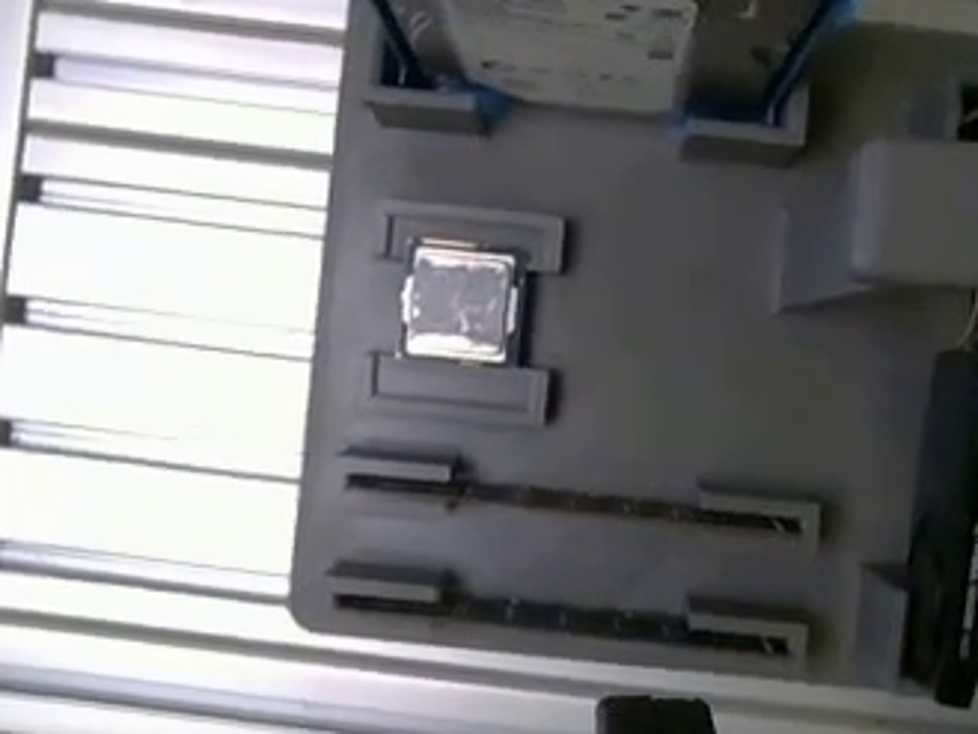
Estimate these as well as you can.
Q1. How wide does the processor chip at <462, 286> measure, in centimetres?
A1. 3.4 centimetres

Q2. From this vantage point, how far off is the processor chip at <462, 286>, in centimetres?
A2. 35.4 centimetres

